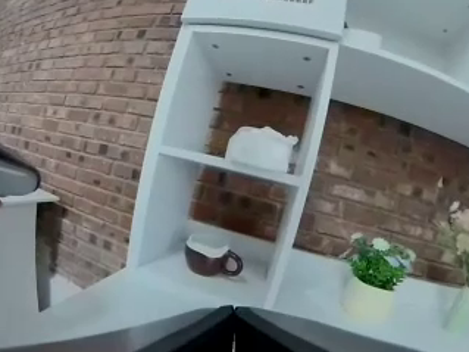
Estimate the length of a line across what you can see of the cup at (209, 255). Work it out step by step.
True size ≈ 10.6 cm
Opposite edges: (185, 255), (237, 255)
Apparent size = 237 - 185 = 52 px
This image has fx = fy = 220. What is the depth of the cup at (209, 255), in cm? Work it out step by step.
Depth = focal length * true size / apparent size = 220 * 10.6 / 52 = 44.8 cm
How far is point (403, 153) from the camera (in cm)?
58.8
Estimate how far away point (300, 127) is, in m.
0.633
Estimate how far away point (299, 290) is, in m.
0.499
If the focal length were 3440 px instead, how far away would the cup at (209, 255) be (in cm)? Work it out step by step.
Depth = focal length * true size / apparent size = 3440 * 10.6 / 52 = 701.2 cm
